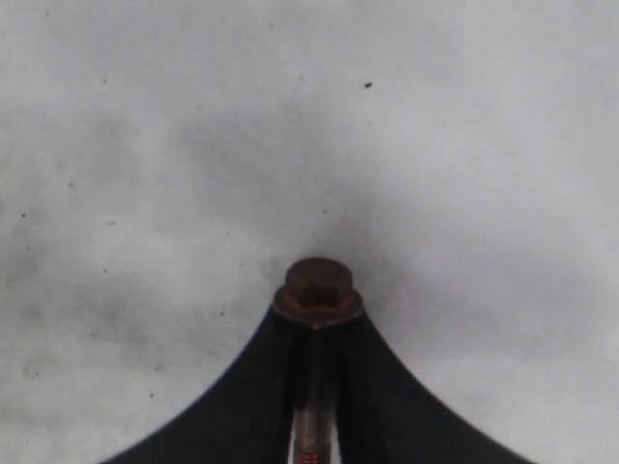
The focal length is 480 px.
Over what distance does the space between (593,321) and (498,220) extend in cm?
3.5

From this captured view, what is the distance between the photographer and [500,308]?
4.61 inches

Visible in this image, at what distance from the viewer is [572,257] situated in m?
0.113

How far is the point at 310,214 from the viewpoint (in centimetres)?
11.4

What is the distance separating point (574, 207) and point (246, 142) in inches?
3.02

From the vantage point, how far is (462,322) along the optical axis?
11.8 cm

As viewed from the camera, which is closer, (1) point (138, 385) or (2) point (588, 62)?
(2) point (588, 62)

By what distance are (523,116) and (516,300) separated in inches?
1.72

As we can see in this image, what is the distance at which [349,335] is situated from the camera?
9.8cm

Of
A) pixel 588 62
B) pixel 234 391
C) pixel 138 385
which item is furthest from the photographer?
pixel 138 385

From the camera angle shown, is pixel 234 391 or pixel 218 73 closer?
pixel 234 391

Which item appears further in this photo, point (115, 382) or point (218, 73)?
point (115, 382)

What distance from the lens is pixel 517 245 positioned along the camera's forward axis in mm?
113

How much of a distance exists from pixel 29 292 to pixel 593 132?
140 millimetres

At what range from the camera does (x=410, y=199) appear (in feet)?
0.367

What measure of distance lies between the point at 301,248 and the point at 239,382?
42mm

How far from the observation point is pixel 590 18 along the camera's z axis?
100mm

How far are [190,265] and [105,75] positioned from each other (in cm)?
4.8

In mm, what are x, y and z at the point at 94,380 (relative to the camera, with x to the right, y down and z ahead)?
(-57, 45, 128)

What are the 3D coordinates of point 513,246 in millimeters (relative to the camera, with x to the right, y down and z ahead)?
(48, 8, 113)

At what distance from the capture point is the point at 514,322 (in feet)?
0.386

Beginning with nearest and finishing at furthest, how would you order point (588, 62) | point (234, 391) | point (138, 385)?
point (234, 391)
point (588, 62)
point (138, 385)

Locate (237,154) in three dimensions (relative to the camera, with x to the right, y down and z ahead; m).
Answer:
(-0.017, -0.013, 0.111)
